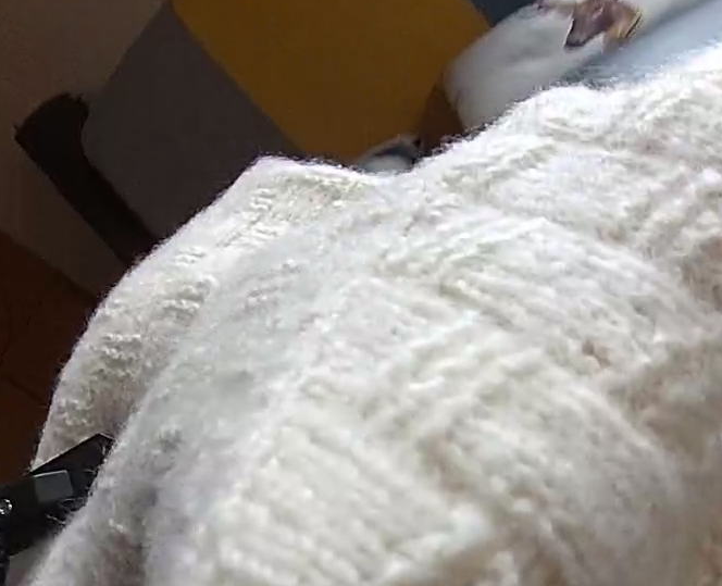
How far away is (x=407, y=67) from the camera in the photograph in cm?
99.3

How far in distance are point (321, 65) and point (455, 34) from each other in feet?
0.705

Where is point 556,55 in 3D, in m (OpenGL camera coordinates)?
(0.224, 0.294, -0.742)

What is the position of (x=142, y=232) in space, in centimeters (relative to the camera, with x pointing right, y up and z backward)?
(-44.0, 14.0, -132.0)

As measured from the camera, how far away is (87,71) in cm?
132.8

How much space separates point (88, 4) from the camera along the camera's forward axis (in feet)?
4.051

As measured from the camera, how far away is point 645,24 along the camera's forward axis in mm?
667

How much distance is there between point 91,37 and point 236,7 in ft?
1.496

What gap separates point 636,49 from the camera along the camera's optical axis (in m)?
0.434

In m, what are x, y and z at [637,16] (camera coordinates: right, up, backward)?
(0.304, 0.336, -0.677)

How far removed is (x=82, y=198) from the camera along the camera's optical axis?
1.318 metres

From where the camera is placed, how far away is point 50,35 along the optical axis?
4.184ft

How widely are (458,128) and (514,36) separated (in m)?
0.223

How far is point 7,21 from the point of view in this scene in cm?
125.1

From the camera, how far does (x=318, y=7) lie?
3.231 ft

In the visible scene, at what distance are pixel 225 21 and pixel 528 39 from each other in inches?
19.96
